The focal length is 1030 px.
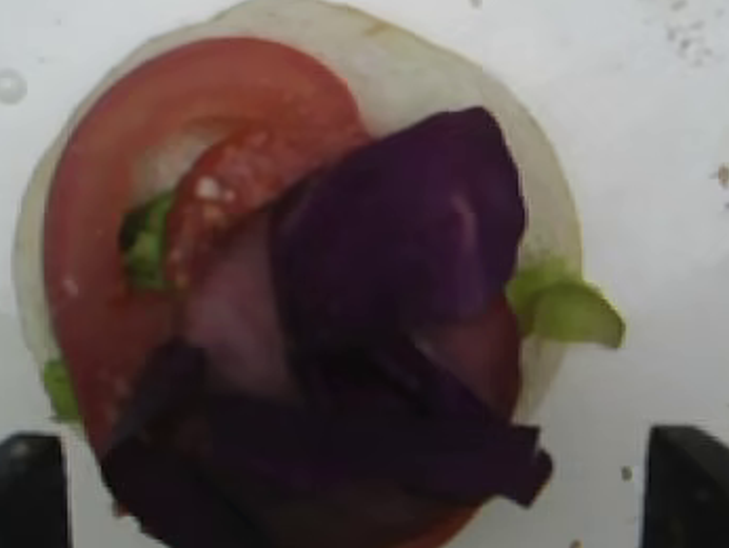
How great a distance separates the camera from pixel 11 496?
102 millimetres

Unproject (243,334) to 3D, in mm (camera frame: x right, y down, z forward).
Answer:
(-18, 9, 150)

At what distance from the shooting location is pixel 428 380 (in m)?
0.146

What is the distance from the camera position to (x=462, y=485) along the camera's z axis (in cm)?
14.0

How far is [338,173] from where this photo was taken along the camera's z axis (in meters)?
0.146

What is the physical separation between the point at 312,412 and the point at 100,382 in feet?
0.131

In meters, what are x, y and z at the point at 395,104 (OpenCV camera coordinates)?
(0.005, -0.027, 0.165)

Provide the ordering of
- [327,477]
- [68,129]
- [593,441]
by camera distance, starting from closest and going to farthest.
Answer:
1. [327,477]
2. [68,129]
3. [593,441]

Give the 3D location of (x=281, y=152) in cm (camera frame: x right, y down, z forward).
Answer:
(-1.3, -1.9, 15.9)

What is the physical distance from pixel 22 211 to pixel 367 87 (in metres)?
0.065

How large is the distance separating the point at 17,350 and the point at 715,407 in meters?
0.131

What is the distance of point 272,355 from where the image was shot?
14.9cm

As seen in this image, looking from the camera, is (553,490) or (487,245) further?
(553,490)

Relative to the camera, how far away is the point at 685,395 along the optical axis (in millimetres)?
198

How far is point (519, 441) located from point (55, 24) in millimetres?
106

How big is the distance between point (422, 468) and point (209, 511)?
3.3cm

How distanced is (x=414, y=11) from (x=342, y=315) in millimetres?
66

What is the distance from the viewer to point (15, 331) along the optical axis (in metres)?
0.186

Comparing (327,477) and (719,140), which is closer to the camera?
(327,477)

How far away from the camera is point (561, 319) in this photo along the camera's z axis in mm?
176

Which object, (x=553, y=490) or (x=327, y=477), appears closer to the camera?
(x=327, y=477)

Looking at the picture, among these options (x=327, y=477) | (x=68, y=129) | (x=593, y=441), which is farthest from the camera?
(x=593, y=441)

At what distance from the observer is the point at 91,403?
0.163 m
